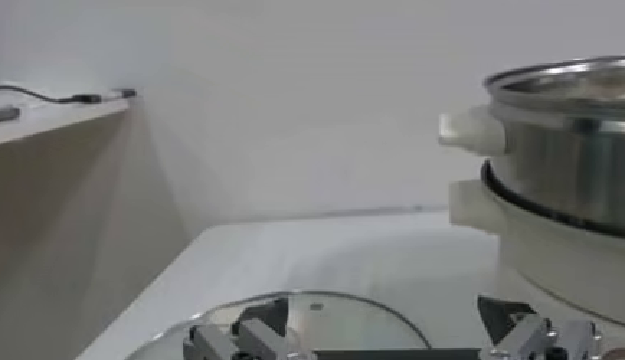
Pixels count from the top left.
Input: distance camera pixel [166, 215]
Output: The depth is 31.0 inches.
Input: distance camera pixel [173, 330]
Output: The depth is 19.2 inches.
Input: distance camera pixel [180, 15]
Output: The depth is 27.3 inches.
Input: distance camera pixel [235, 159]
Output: The depth is 29.2 inches.
